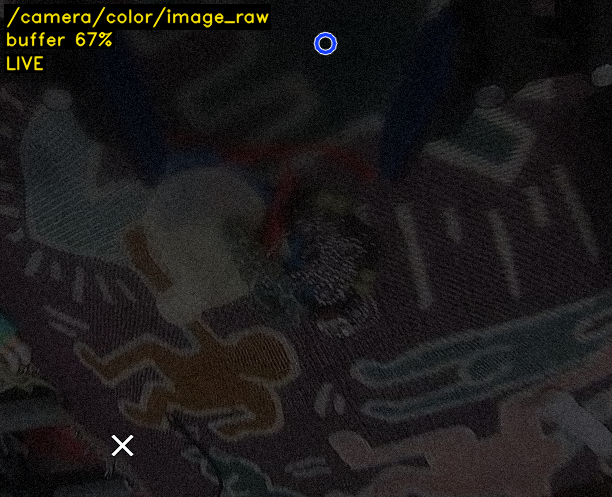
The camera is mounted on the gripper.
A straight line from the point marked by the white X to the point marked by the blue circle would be 0.405 m long.
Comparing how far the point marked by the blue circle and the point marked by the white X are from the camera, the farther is the point marked by the white X.
